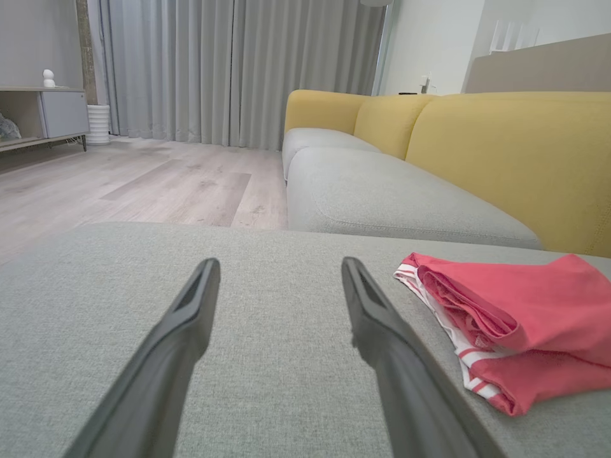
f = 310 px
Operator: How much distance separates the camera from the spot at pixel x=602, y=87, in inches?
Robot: I'd say 40.3in.
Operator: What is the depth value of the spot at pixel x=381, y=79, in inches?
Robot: I'd estimate 126.1in.
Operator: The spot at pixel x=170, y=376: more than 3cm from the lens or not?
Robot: Yes
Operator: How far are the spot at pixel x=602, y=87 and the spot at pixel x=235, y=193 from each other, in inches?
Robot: roughly 64.0in
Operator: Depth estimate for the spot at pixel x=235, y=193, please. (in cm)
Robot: The spot at pixel x=235, y=193 sits about 188.8cm away.
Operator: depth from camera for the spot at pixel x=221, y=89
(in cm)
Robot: Maybe 333.6cm.
